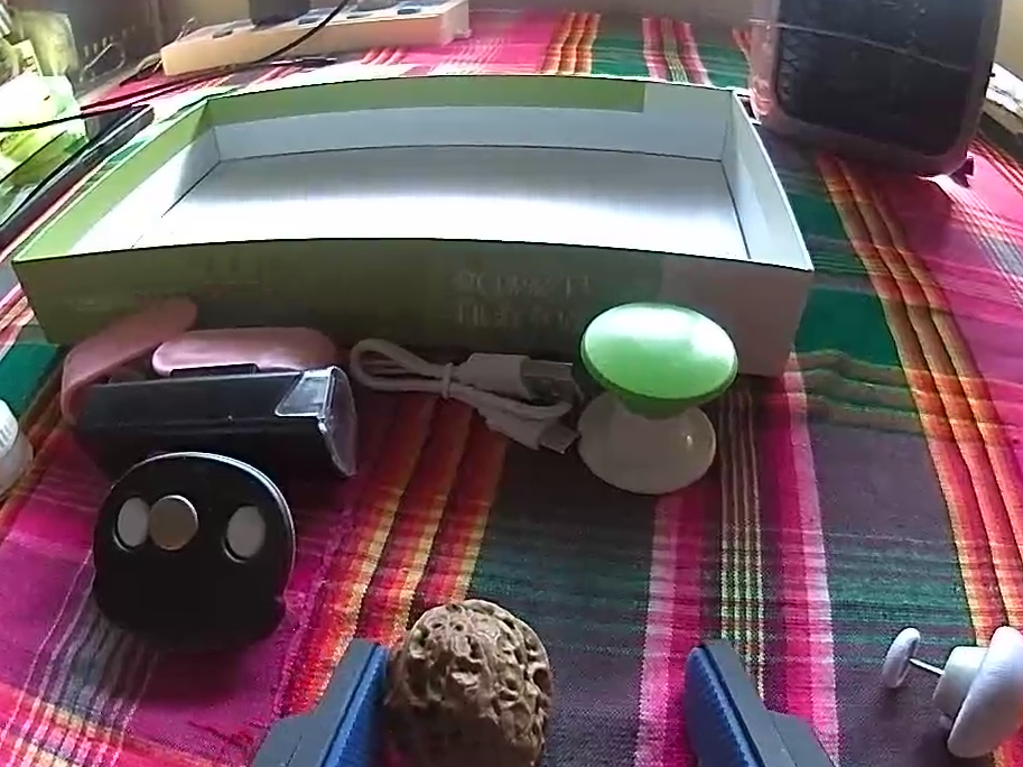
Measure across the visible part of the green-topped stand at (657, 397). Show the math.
Physical span ≈ 4.3 cm
Endpoints: (655, 494), (660, 304)
Span in the image = √((660 − 655)² + (494 − 304)²) = 190 px
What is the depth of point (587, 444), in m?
0.16
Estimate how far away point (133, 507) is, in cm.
12.7
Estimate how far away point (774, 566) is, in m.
0.14
